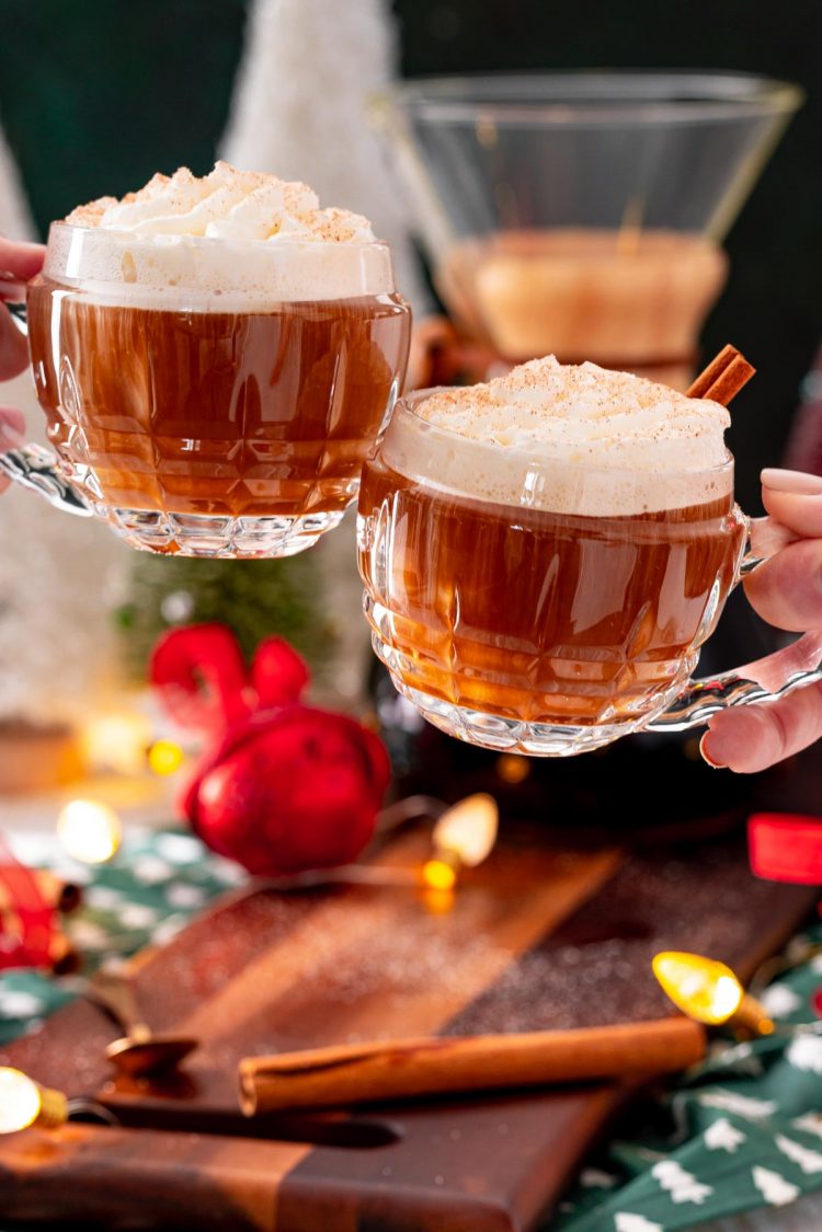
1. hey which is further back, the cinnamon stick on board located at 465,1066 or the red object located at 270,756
the red object
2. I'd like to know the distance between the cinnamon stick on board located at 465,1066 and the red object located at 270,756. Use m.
around 0.161 meters
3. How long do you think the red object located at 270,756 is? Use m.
around 0.100 meters
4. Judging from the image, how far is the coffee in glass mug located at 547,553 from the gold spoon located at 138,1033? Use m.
around 0.242 meters
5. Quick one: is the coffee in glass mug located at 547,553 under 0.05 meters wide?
no
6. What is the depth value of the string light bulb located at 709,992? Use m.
around 0.689 meters
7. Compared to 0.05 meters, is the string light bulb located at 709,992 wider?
no
